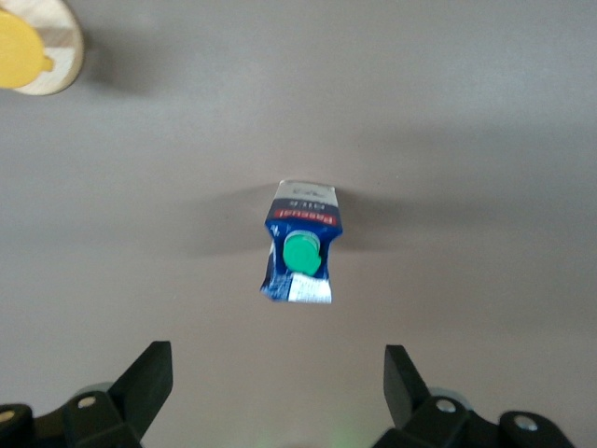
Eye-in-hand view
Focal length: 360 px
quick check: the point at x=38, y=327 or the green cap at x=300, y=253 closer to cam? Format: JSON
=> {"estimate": "green cap at x=300, y=253"}
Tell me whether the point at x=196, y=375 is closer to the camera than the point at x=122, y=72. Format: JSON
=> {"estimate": false}
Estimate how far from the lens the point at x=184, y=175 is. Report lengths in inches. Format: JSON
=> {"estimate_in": 19.7}
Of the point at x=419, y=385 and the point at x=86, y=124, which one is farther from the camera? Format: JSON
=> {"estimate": "point at x=86, y=124"}
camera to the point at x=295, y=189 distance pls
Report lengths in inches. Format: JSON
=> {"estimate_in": 17.6}
